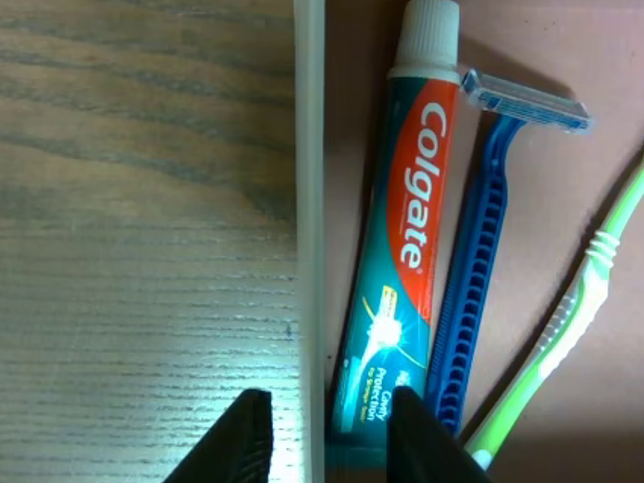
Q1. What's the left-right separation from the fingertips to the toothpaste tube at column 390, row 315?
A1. Right: 0.9 in

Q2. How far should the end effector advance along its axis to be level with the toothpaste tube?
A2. 2.0 in

